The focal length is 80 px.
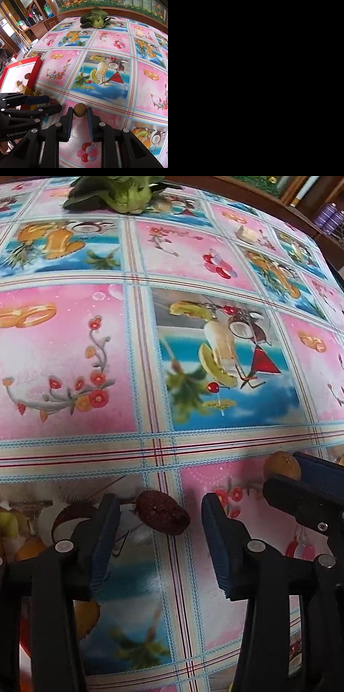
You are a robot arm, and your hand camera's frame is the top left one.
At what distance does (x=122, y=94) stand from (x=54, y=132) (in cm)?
14.2

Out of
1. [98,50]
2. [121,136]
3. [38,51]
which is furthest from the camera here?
[38,51]

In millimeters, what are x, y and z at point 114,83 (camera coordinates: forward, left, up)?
(164, -65, 2)

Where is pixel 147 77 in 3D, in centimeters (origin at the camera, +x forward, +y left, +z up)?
(15.3, -15.9, 2.0)

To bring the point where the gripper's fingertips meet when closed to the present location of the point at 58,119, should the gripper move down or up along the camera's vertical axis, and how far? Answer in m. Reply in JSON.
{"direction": "down", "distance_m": 0.031}

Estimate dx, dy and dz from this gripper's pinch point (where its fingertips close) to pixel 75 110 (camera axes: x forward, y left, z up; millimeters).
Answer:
(-14, 7, 6)

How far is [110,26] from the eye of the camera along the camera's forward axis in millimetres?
290

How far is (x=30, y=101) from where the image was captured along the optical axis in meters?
0.132

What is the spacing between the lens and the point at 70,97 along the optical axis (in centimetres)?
16.9

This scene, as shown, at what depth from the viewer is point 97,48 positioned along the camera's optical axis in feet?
0.737

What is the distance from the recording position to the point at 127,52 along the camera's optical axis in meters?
0.197

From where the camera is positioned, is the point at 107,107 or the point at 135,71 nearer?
the point at 107,107

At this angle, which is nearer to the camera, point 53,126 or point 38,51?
point 53,126

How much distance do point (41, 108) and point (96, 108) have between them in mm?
99

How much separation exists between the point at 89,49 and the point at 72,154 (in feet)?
0.902

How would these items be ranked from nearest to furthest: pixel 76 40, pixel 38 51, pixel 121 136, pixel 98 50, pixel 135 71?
pixel 121 136, pixel 135 71, pixel 98 50, pixel 76 40, pixel 38 51

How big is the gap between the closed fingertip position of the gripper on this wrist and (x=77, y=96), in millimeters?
45

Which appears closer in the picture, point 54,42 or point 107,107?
point 107,107

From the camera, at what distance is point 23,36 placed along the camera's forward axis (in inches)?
49.93

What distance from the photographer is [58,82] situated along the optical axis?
19.5 centimetres

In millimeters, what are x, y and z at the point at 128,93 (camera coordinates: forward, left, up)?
(148, -93, -19)

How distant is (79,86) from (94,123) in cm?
10.6

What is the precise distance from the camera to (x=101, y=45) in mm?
227

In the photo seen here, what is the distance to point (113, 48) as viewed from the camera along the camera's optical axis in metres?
0.213

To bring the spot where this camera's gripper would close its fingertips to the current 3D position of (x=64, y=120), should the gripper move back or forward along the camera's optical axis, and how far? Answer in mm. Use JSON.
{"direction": "back", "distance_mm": 44}

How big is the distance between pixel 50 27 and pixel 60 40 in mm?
1241

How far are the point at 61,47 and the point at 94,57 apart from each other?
13.5 cm
